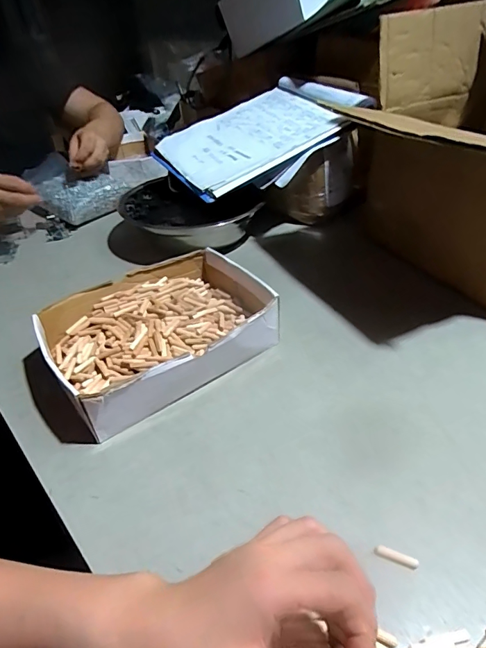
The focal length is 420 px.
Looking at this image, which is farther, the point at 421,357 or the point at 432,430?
the point at 421,357

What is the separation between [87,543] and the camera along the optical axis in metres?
0.331

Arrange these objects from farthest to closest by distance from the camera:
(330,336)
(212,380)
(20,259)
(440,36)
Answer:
(20,259) > (440,36) > (330,336) > (212,380)

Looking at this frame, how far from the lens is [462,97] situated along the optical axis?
63.1 cm

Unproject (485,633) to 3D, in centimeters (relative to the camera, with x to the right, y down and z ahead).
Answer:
(15.6, 20.0, 27.0)

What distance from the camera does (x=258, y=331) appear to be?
0.462 m

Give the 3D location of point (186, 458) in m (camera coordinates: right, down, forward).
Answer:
(-0.053, 0.126, 0.391)

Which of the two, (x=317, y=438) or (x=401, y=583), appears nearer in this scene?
(x=401, y=583)

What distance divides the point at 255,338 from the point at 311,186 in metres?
0.358

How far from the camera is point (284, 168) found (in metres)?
0.638

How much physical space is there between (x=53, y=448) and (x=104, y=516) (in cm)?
10.1

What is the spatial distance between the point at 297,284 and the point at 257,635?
18.06 inches

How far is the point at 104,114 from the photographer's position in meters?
1.057

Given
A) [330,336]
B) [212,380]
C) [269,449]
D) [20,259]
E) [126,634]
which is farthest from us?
[20,259]

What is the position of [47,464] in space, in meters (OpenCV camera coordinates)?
(-0.183, 0.132, 0.392)

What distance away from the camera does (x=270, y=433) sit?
40.3 centimetres

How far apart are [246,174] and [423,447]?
0.431 meters

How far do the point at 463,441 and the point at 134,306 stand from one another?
386 mm

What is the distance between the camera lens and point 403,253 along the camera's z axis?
62.2cm

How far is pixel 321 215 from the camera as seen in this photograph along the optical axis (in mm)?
750

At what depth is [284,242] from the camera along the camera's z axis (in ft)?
2.330

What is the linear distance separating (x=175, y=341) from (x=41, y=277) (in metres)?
0.345

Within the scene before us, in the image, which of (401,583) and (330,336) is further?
(330,336)
